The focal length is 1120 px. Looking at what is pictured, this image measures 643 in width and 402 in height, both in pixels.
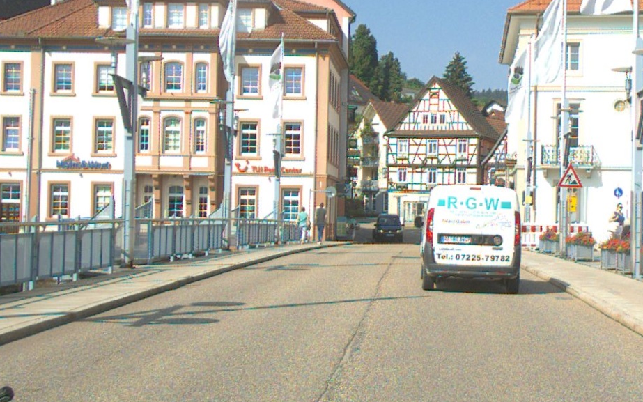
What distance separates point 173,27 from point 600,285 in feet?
153

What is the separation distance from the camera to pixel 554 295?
18.7 meters

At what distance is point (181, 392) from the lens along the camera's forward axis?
8.48 meters

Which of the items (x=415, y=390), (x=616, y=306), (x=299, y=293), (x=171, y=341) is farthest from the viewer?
(x=299, y=293)

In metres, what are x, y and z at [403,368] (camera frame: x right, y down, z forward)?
(0.72, 1.41, 9.90)

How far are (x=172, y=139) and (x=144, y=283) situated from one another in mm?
45658

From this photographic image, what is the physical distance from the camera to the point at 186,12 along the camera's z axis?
63242mm

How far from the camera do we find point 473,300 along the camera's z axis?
17242mm

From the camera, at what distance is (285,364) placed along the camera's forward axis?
10.0m

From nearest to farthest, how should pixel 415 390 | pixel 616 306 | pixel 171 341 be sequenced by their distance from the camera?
pixel 415 390 → pixel 171 341 → pixel 616 306

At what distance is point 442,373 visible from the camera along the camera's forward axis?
9822 mm

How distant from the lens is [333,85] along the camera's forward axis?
67053 mm

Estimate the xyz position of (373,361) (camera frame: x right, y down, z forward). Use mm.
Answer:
(482, 1394, 10295)

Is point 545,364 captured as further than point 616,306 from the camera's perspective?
No

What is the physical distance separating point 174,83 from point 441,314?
49889mm

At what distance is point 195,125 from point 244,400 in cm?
5538

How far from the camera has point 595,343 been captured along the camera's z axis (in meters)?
12.1

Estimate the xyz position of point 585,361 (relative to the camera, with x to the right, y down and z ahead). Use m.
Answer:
(2.50, 1.46, 10.54)

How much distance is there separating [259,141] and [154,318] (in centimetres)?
4981

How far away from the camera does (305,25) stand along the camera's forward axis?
63917mm

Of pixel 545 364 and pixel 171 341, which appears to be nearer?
pixel 545 364

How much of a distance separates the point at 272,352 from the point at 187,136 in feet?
173
